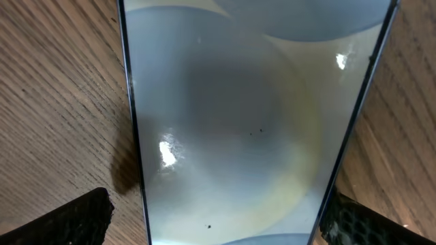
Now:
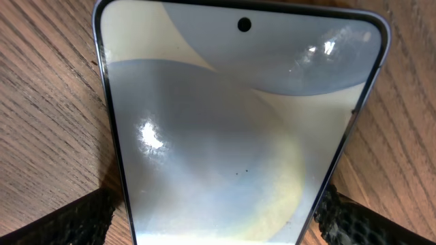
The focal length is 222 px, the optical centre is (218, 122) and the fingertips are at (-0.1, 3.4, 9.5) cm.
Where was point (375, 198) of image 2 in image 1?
[400, 173]
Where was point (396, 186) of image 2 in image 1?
[423, 158]
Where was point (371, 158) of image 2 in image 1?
[394, 124]
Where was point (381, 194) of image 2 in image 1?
[408, 168]
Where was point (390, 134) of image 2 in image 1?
[413, 94]
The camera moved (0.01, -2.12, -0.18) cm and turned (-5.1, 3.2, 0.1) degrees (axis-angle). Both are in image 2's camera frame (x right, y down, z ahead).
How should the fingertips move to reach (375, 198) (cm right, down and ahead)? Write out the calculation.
Match in image 1: (400, 173)
Lens distortion: small
Without the rotation = (400, 173) rotated by (5.1, -3.2, -0.1) degrees = (378, 151)
Parallax in y = 151 - 198 = -47 px
Pixels from centre = 151 - 122 = 29 px
Depth = (focal length * move down - pixels from centre * move ahead) / parallax = (222 * (-2.12) - 29 * (-0.18)) / (-47) = (-470.64 - (-5.22)) / (-47) = -465.42 / (-47) = 9.9 cm
Right of the camera = (x - centre x) * depth / focal length = (375 - 218) * 9.9 / 222 = 7.0 cm
Down from the camera = (y - centre y) * depth / focal length = (198 - 122) * 9.9 / 222 = 3.4 cm
From the fingertips = (right, down, depth) - fingertips = (7.0, 3.4, 9.9) - (-0.1, 3.4, 9.5) = (7.1, 0.0, 0.4) cm
Would the fingertips close on that exact spot? no
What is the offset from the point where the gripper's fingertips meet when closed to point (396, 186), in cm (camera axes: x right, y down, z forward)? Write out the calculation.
Match in image 1: (423, 158)
Lens distortion: small
Without the rotation = (423, 158) rotated by (5.1, -3.2, -0.1) degrees = (399, 136)
Parallax in y = 136 - 186 = -50 px
Pixels from centre = 136 - 122 = 14 px
Depth = (focal length * move down - pixels from centre * move ahead) / parallax = (222 * (-2.12) - 14 * (-0.18)) / (-50) = (-470.64 - (-2.52)) / (-50) = -468.12 / (-50) = 9.4 cm
Right of the camera = (x - centre x) * depth / focal length = (396 - 218) * 9.4 / 222 = 7.5 cm
Down from the camera = (y - centre y) * depth / focal length = (186 - 122) * 9.4 / 222 = 2.7 cm
From the fingertips = (right, down, depth) - fingertips = (7.5, 2.7, 9.4) - (-0.1, 3.4, 9.5) = (7.6, -0.7, -0.1) cm
Would the fingertips close on that exact spot? no
